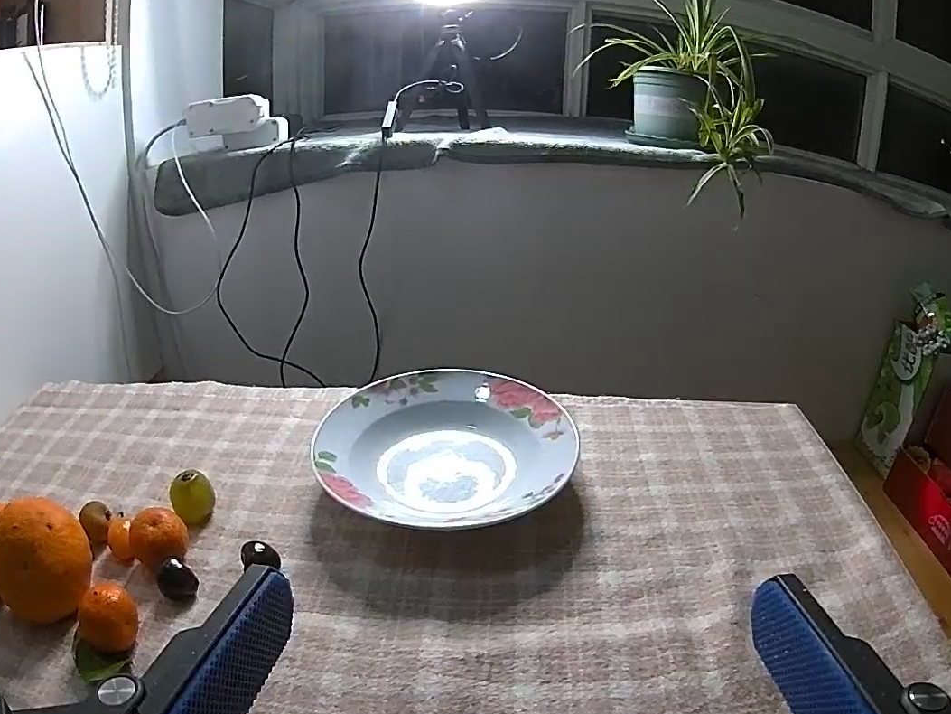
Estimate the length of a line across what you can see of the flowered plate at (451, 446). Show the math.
True size ≈ 17.8 cm
Opposite edges: (311, 449), (578, 449)
Size in pixels = 578 - 311 = 267 px
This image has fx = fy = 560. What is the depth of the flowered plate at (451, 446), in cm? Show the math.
Depth = focal length × true size / size in pixels = 560 × 17.8 / 267 = 37.3 cm
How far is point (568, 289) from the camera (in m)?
0.729
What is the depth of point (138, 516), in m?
0.279
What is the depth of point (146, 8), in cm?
51.1
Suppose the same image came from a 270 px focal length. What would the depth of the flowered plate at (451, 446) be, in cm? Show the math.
Depth = focal length × true size / size in pixels = 270 × 17.8 / 267 = 18.0 cm
